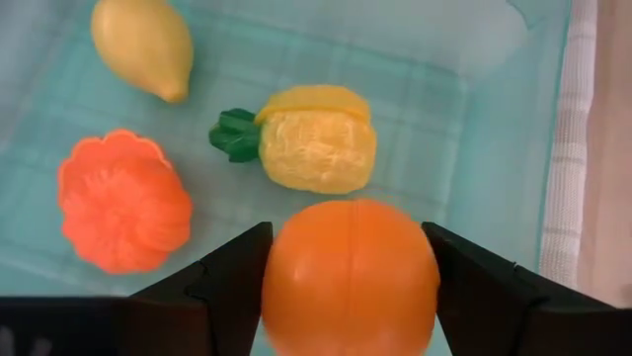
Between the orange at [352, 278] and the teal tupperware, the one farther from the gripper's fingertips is the teal tupperware.
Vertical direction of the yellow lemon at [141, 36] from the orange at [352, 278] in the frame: up
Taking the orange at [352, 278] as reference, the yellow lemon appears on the left side in the photo.
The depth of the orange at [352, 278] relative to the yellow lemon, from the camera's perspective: closer.
